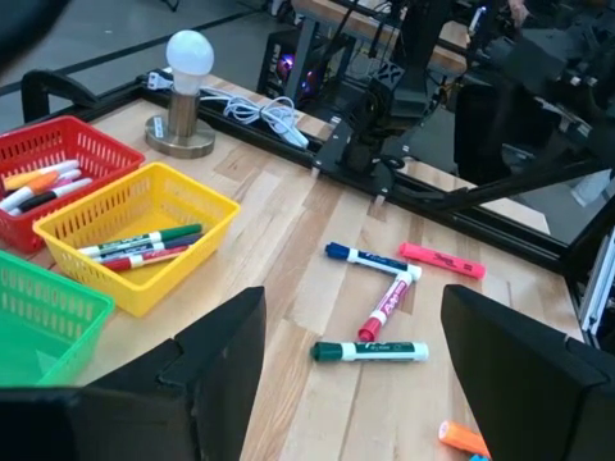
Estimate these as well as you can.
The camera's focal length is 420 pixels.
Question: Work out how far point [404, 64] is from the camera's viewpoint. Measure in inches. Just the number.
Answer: 21.1

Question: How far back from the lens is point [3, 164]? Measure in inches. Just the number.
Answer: 16.8

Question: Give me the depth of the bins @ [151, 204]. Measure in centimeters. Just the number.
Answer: 46.8

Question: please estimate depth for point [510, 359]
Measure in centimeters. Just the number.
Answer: 7.5

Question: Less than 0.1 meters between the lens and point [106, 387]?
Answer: yes

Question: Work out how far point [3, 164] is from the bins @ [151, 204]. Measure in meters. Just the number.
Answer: 0.145

